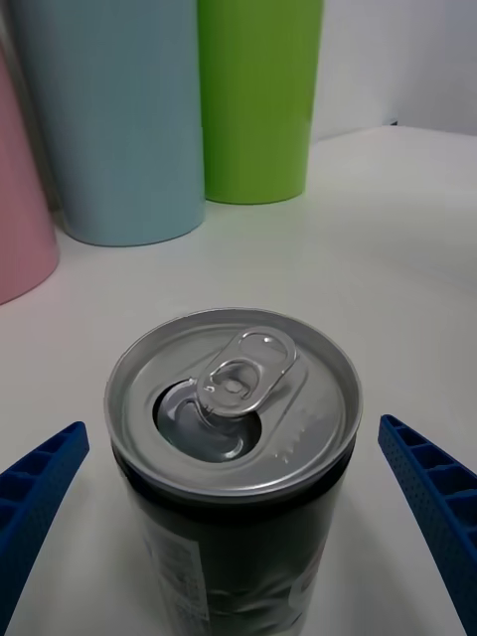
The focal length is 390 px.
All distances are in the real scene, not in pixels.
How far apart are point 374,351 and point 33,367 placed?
210mm

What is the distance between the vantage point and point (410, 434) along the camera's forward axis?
0.428 feet

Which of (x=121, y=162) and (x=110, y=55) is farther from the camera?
(x=121, y=162)

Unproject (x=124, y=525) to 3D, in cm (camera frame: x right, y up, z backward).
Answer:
(-4.6, -8.4, -15.9)

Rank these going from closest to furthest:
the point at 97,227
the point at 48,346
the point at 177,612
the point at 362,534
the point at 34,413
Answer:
the point at 177,612, the point at 362,534, the point at 34,413, the point at 48,346, the point at 97,227

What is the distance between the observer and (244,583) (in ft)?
0.264

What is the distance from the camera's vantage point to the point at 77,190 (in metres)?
0.346

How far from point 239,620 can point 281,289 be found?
0.233 meters

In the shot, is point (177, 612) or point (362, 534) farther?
point (362, 534)

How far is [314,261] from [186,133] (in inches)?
6.36

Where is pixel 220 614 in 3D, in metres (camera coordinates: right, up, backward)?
(-0.004, -0.070, -0.092)

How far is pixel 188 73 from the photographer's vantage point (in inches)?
12.73

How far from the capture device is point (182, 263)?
343 millimetres

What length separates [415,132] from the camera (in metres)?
0.761

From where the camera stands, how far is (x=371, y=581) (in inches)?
5.55

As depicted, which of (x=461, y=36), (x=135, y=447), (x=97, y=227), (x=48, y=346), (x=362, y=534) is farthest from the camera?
(x=461, y=36)

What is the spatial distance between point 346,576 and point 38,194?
12.82 inches

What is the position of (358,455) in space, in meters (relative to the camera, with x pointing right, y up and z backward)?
(0.057, -0.064, -0.183)

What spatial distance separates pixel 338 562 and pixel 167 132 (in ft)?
1.070

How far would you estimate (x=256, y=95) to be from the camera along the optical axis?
0.388m

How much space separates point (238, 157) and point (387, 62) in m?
0.521

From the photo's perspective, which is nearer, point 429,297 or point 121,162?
point 429,297

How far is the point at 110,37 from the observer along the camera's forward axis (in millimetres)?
274
